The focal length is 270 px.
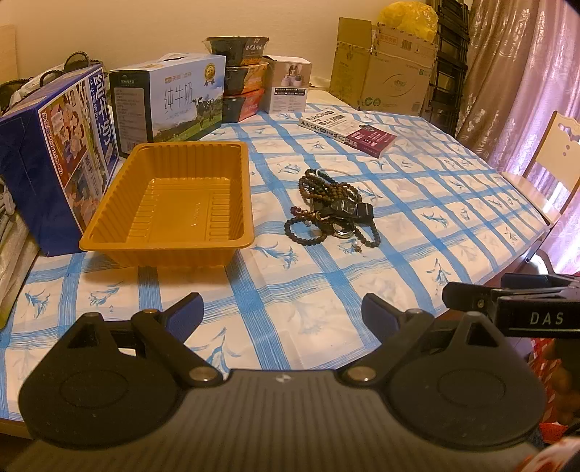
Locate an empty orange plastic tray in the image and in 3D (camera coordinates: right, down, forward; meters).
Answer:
(170, 207), at (-0.182, -0.037, 0.411)

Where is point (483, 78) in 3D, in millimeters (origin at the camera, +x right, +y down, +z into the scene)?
(1463, -1104, 1323)

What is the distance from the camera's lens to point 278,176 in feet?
1.69

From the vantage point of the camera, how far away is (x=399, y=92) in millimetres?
1006

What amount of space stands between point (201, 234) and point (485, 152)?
6.749ft

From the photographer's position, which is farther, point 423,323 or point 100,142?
point 100,142

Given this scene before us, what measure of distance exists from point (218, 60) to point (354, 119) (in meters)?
0.47

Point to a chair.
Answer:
(544,170)

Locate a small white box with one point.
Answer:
(288, 89)

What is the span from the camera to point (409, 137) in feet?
2.77

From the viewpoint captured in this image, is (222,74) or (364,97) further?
(364,97)

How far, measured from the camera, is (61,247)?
29.9cm

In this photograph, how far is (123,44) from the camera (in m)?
0.86

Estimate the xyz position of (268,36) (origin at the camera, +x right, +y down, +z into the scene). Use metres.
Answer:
(-0.070, -0.982, 1.116)

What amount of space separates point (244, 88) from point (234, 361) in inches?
26.81

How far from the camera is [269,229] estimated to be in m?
0.39

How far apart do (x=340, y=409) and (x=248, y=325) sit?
0.791 feet

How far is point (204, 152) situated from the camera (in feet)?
1.49

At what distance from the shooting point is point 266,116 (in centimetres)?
77.1

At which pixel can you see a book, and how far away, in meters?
(346,129), 0.725 meters

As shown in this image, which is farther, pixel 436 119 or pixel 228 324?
pixel 436 119
